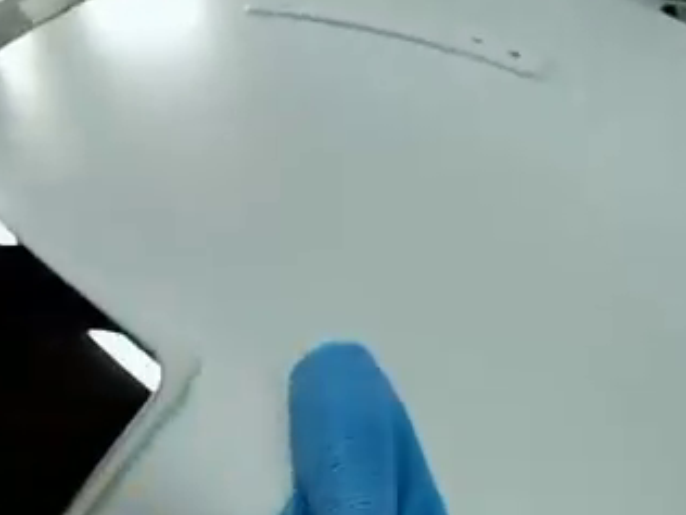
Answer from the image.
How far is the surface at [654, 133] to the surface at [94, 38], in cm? 56.6 cm
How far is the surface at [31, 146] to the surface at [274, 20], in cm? 24.6 cm
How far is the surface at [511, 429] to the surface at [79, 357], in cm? 15.9 cm
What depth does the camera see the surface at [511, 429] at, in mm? 137 mm
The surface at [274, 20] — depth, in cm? 39.9 cm
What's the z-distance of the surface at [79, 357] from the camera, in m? 0.152 m
